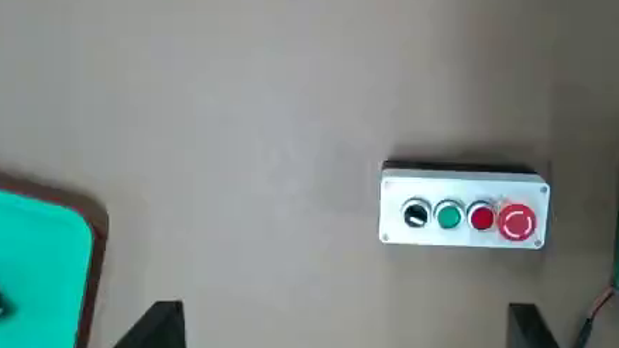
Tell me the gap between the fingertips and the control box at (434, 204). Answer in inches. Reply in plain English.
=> It measures 16 in.
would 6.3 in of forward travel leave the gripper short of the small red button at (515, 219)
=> Yep
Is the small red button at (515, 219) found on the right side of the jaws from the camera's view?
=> Yep
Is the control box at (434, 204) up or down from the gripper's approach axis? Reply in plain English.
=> Shift down.
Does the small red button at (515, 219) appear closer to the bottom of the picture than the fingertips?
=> Nope.
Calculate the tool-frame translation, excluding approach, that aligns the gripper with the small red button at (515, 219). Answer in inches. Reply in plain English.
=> Shift 5 in right and 3 in down.
